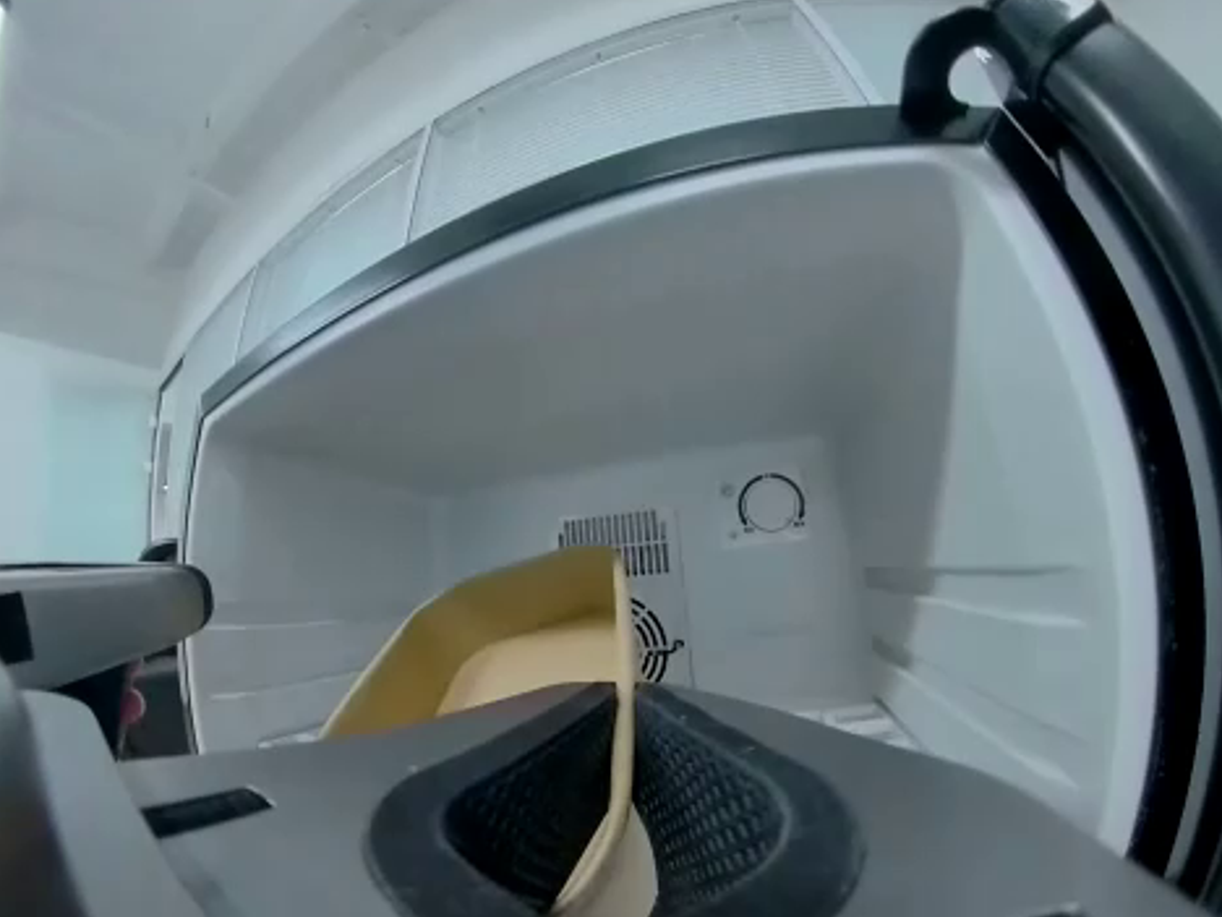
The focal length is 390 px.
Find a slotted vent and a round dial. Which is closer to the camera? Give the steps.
Slotted vent: pixel (617, 534), depth ≈ 29.8 cm
Round dial: pixel (771, 508), depth ≈ 26.3 cm
Compare the depths: 26.3 < 29.8
Answer: round dial
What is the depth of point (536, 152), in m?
0.735
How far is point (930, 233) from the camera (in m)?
0.087
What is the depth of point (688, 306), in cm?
12.9
